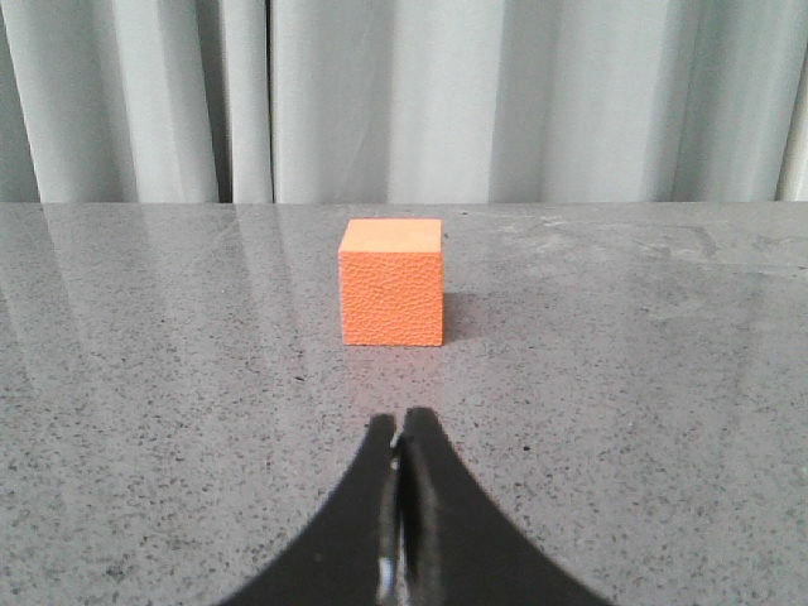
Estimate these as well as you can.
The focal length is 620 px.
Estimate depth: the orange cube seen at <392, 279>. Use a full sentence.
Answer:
Along the camera's viewing axis, the orange cube seen at <392, 279> is 35.8 centimetres out.
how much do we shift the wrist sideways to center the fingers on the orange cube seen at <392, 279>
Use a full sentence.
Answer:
To line the gripper up with the orange cube seen at <392, 279>, it needs to move 0.9 centimetres left.
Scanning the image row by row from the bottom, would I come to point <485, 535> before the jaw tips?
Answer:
Yes.
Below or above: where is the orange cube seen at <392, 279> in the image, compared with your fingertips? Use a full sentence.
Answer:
The orange cube seen at <392, 279> appears above the fingertips in the image.
